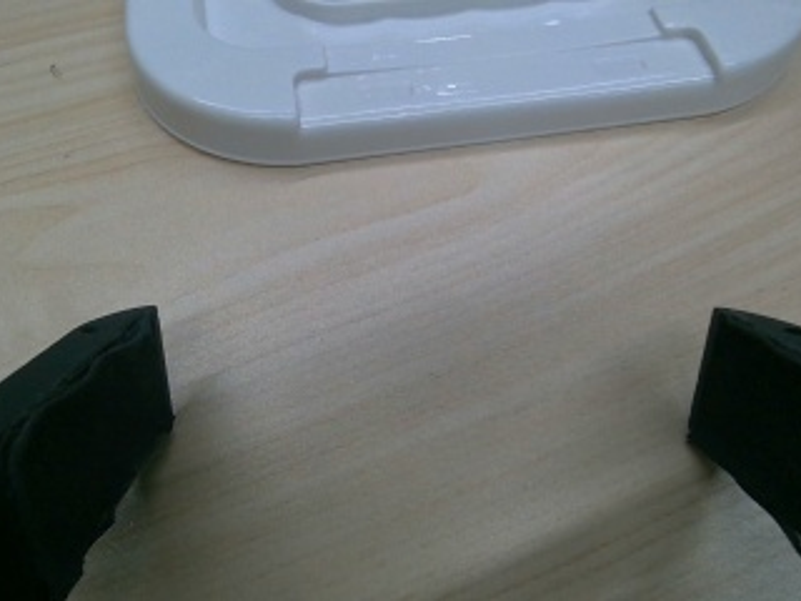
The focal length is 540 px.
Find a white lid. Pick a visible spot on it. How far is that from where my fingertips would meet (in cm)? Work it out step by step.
Where the fingertips would meet: at (429, 331), depth ≈ 11.2 cm
White lid: at (451, 86), depth ≈ 11.9 cm
Ahead = object depth - fingertip depth = 11.9 - 11.2 = 0.7 cm
Right of the fingertips ≈ 0.6 cm
Down from the fingertips ≈ -5.3 cm
Total distance = √(ahead² + right² + down²) = √(0.7² + 0.6² + (-5.3)²) = 5.4 cm
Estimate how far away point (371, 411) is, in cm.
9.8
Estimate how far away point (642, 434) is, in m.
0.10
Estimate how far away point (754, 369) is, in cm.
7.2
